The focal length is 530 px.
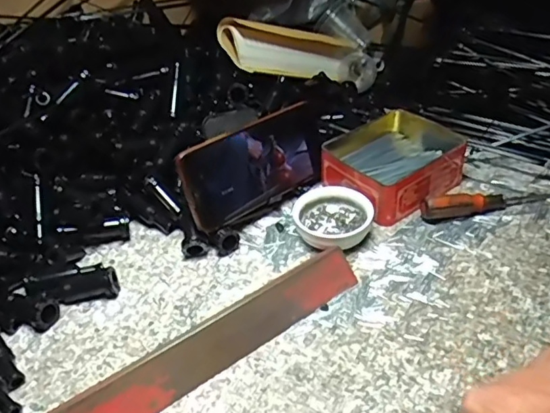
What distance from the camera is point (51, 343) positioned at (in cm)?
42.7

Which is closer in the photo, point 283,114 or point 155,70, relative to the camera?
point 283,114

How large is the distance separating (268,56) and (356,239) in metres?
0.31

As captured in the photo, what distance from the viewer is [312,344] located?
1.331 feet

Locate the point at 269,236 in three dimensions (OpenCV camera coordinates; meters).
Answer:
(-0.005, 0.029, 0.510)

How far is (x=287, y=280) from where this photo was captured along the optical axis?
0.43m

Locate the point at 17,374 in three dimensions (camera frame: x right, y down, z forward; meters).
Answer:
(-0.193, 0.125, 0.394)

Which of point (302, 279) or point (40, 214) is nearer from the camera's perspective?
point (302, 279)

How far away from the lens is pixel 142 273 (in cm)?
48.4

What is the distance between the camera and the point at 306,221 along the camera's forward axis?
51.1 centimetres

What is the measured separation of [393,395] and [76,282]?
0.917ft

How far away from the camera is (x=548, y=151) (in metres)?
0.56

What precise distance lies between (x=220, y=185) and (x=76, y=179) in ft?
0.52

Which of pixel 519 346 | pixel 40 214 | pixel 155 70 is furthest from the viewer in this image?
pixel 155 70

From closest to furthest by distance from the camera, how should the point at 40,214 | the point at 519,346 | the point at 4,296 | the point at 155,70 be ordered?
the point at 519,346 < the point at 4,296 < the point at 40,214 < the point at 155,70

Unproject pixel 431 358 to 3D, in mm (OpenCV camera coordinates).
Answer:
(115, 112, 388)

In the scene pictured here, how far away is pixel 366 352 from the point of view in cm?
39.7

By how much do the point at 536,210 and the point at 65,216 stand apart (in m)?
0.45

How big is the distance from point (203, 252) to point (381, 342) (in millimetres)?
186

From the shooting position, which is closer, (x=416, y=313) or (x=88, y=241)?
(x=416, y=313)

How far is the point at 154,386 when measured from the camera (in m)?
0.37

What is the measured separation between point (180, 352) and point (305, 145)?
25.5cm

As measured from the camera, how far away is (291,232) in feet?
1.68
